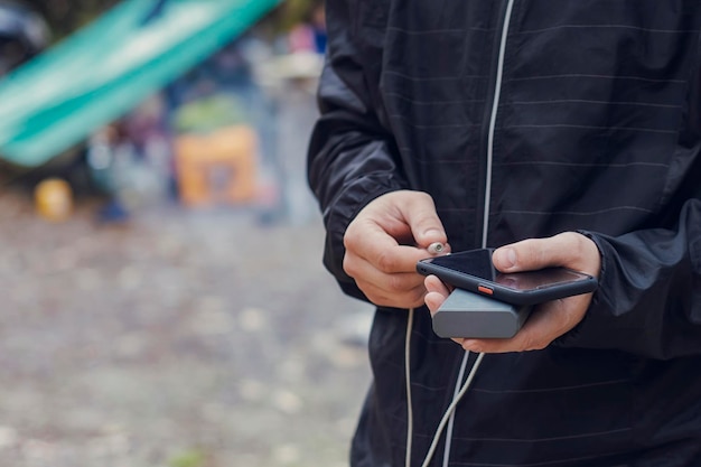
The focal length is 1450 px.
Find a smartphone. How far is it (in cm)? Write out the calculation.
Pixel: (506, 285)
Edges: (417, 264), (594, 289)
Size in the image = sqrt((594 - 417)^2 + (289 - 264)^2) = 179 px
True size ≈ 14.2 cm
Depth = focal length * true size / size in the image = 1450 * 14.2 / 179 = 115.0 cm
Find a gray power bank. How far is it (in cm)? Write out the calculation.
Pixel: (478, 317)
Edges: (433, 315), (526, 318)
Size in the image = sqrt((526 - 433)^2 + (318 - 315)^2) = 93 px
True size ≈ 7.3 cm
Depth = focal length * true size / size in the image = 1450 * 7.3 / 93 = 113.8 cm
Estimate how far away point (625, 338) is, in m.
1.209
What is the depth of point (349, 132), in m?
1.467
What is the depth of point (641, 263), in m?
1.193
